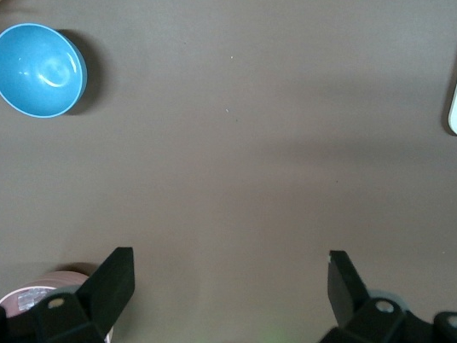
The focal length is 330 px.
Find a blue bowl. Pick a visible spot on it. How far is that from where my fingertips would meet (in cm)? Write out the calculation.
Where the fingertips would meet: at (231, 267), depth ≈ 16.4 cm
Blue bowl: at (38, 70), depth ≈ 50.7 cm
Ahead = object depth - fingertip depth = 50.7 - 16.4 = 34.3 cm
Right of the fingertips ≈ -32.0 cm
Down from the fingertips ≈ -17.3 cm
Distance = √(ahead² + right² + down²) = √(34.3² + (-32.0)² + (-17.3)²) = 50.0 cm
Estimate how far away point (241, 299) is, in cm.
63.2
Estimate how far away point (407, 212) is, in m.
0.591
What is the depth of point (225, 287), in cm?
62.5
